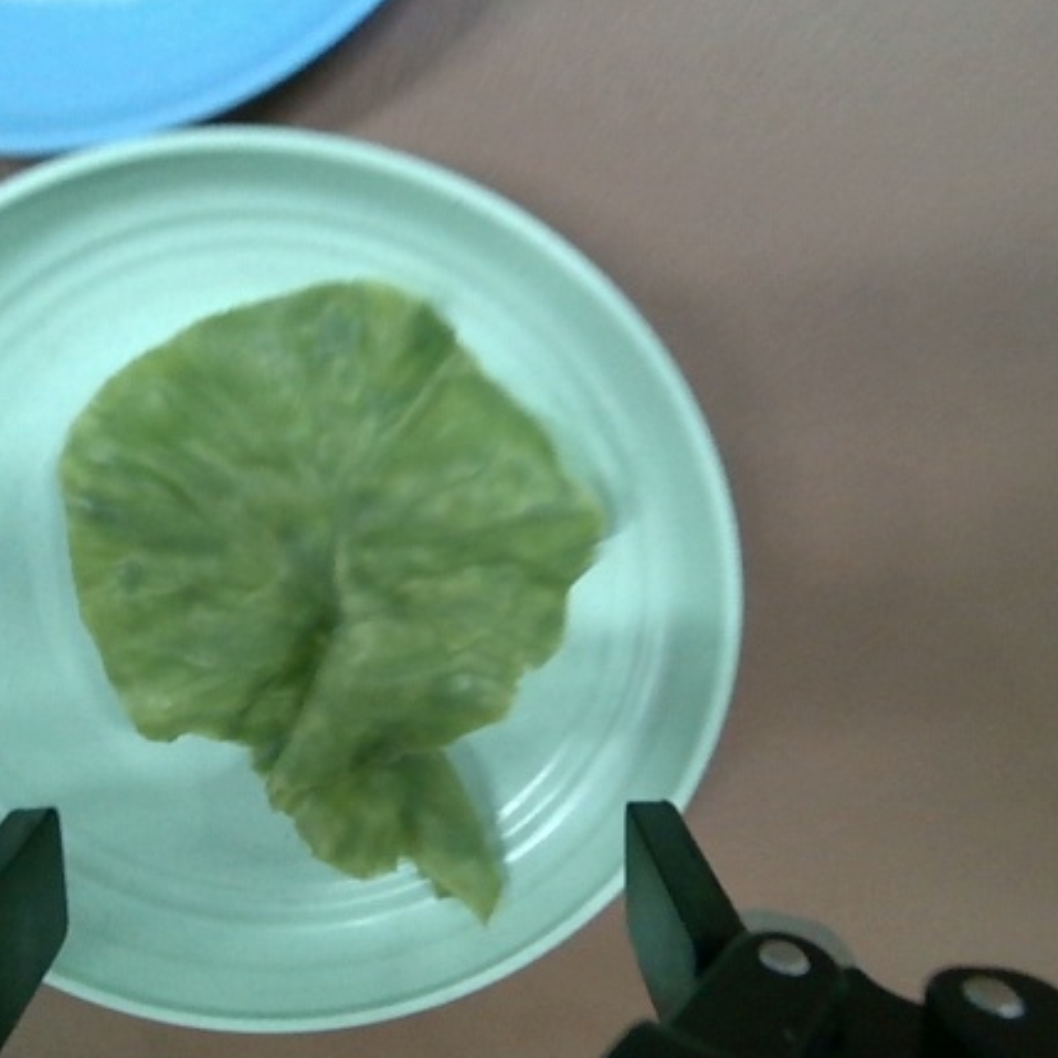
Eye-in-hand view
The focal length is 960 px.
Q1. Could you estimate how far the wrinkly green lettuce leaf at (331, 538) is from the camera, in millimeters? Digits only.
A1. 199

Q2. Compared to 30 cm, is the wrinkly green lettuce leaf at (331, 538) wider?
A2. No

